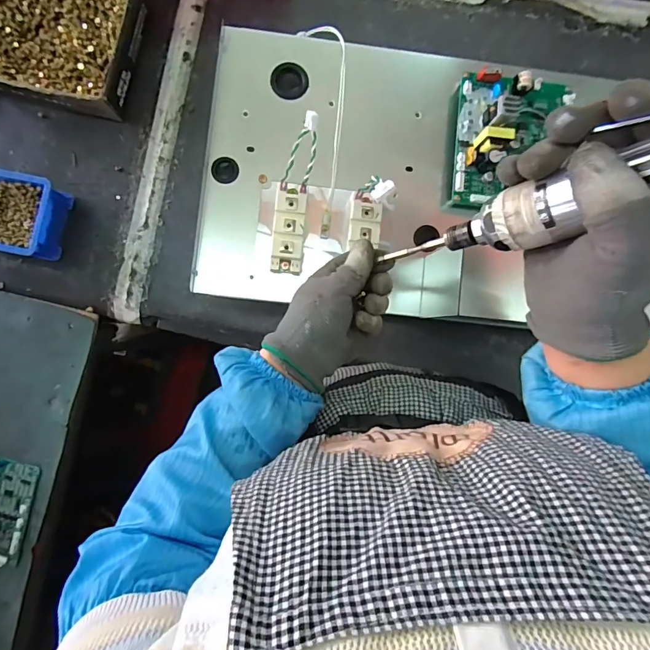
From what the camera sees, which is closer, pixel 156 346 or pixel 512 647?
pixel 512 647

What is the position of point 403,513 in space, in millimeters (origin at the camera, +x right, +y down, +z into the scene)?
(38, 93, 212)

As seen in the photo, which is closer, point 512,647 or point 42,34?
point 512,647

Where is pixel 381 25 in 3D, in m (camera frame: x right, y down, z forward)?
(0.074, -0.401, 0.538)

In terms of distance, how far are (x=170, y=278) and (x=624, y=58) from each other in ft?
2.159

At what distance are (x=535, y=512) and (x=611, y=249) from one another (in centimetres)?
13.8

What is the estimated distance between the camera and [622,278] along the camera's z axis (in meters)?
0.223

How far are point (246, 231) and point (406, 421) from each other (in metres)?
0.263

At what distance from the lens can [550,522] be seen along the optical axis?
0.682 ft

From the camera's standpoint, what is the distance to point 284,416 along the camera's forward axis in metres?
0.338

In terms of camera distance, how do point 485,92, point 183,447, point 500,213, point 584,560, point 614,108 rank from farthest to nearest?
point 485,92 → point 183,447 → point 500,213 → point 614,108 → point 584,560

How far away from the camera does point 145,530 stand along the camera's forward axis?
302mm

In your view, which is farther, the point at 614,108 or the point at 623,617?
the point at 614,108

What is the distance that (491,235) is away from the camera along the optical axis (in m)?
0.274

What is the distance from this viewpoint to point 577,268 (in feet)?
0.789

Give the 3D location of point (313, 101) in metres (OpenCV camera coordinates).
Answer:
(-0.014, -0.259, 0.467)

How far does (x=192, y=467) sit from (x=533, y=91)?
1.731 ft

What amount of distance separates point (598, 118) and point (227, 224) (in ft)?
1.140

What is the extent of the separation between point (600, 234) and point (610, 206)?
1.7cm

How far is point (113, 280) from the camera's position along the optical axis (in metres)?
0.550

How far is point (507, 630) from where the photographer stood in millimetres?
175

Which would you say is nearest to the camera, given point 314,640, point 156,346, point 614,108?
point 314,640

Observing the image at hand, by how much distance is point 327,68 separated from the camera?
46.7cm
